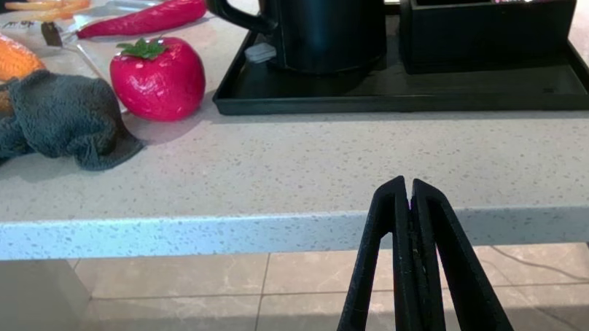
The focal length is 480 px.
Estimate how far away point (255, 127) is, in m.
0.435
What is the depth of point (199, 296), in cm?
147.2
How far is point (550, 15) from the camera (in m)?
0.481
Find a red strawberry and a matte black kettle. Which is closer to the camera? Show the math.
Red strawberry: pixel (158, 73), depth ≈ 39.9 cm
Matte black kettle: pixel (320, 23), depth ≈ 47.4 cm
Comparison: 39.9 < 47.4
Closer to the camera: red strawberry
